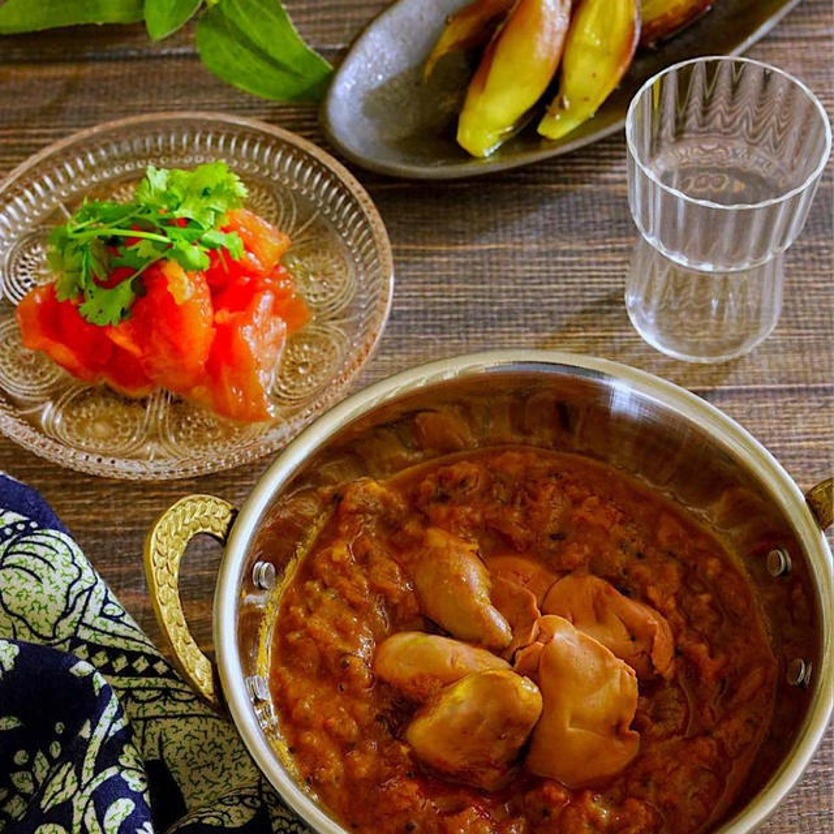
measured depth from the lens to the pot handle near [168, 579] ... 20.5 inches.
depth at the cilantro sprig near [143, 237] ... 24.4 inches.
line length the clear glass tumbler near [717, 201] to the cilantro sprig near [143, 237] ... 7.7 inches.
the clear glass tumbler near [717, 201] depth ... 26.3 inches.
